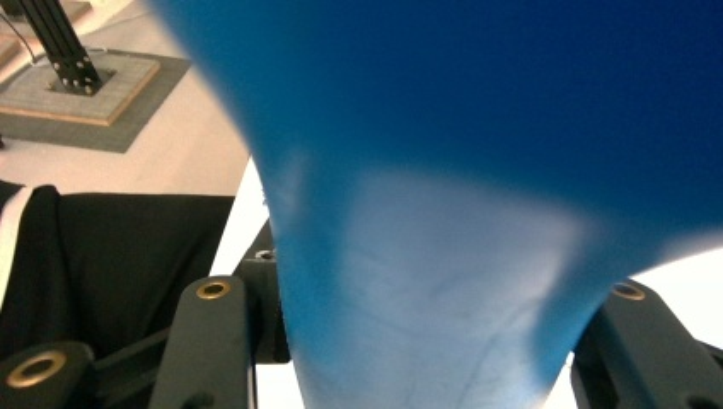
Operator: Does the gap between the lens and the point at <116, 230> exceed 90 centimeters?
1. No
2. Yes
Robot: 1. No
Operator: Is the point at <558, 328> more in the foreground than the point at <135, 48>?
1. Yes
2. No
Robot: 1. Yes
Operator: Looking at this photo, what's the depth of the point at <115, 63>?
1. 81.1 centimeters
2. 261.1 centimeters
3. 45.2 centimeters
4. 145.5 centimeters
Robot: 4. 145.5 centimeters
